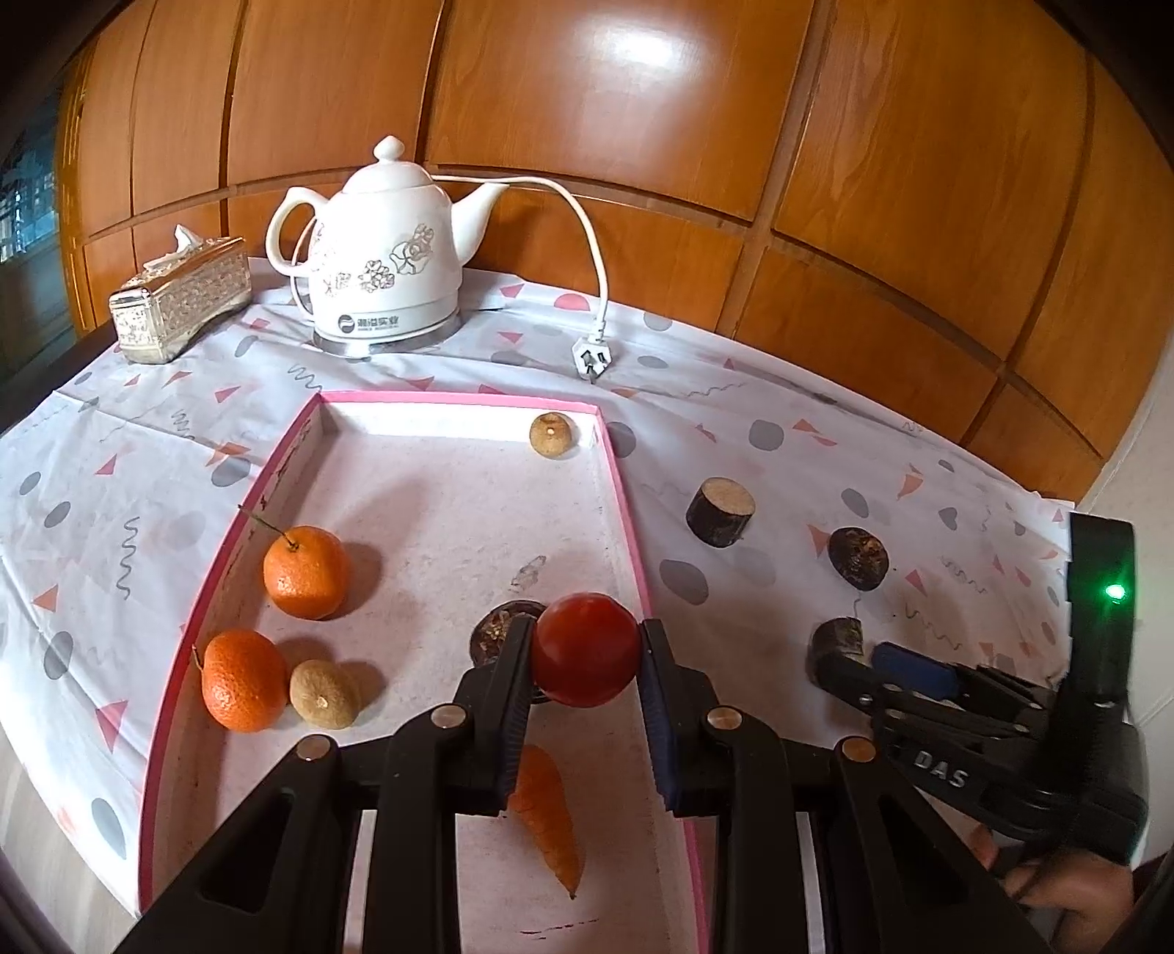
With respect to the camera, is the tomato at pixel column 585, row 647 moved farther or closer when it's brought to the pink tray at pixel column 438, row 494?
farther
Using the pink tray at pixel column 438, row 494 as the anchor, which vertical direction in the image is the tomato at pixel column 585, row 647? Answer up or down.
down
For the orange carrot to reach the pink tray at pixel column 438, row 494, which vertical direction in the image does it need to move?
up
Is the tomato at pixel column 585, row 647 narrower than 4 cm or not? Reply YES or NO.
YES
